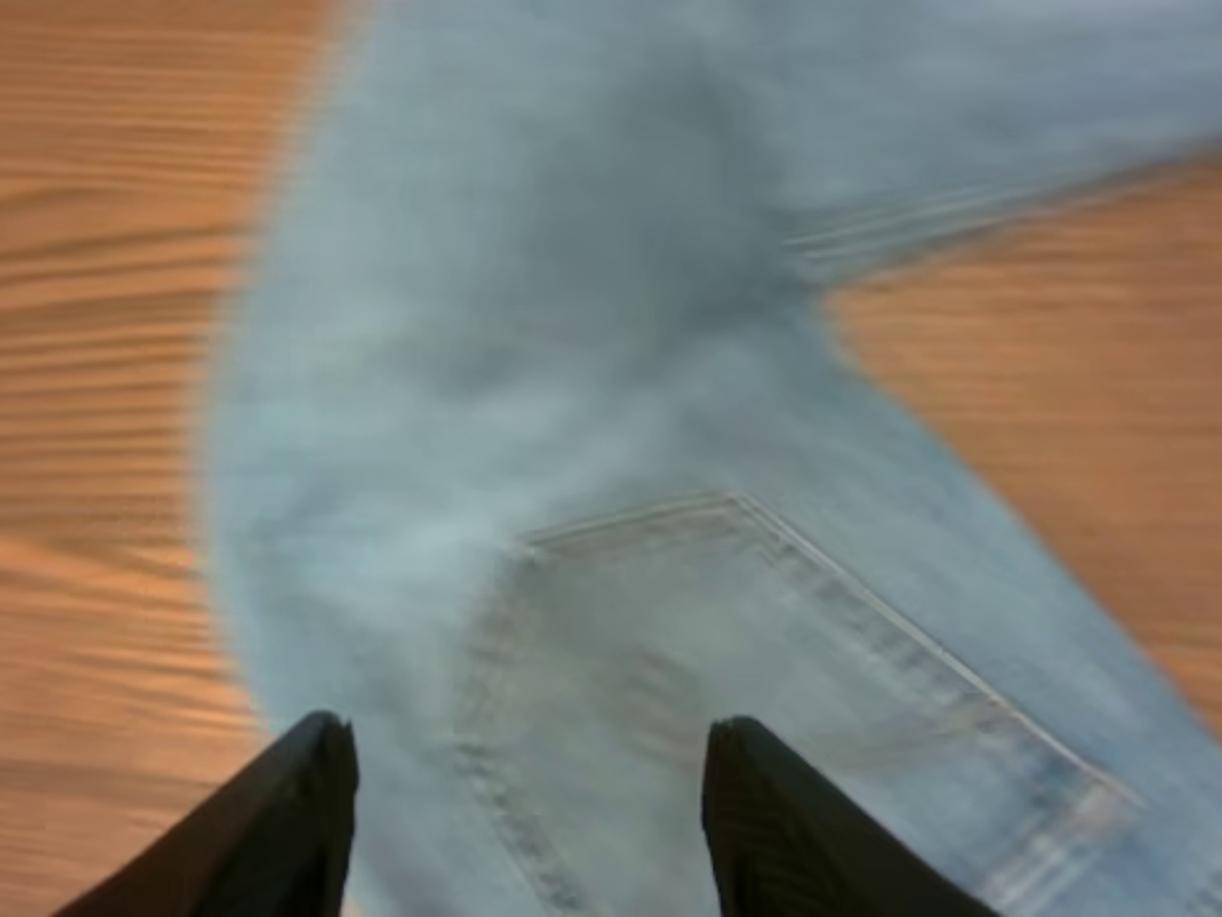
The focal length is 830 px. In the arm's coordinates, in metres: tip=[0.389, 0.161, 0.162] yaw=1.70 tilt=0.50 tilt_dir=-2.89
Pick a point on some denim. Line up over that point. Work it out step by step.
Denim: at (594, 531)
Going straight down, the gripper lands at: (563, 602)
Offset right in the picture ≈ 0.010 m
Offset up in the picture ≈ 0.023 m
Picture right, in the arm's axes = (cos(yaw), sin(yaw)) = (cos(1.70), sin(1.70)) = (-0.129, 0.992)
Picture up, in the arm's axes = (-sin(yaw), cos(yaw)) = (-0.992, -0.129)
Move = offset right × picture right + offset up × picture up = 0.010 × (-0.129, 0.992) + 0.023 × (-0.992, -0.129) = (-0.024, 0.007) m
Target = tip + move = (0.389, 0.161) + (-0.024, 0.007) = (0.365, 0.168) m
Length of the move = √((-0.024)² + 0.007²) = 0.025 m
Lined up before moving (within 0.02 m)? 0.025 ≥ 0.02, so no
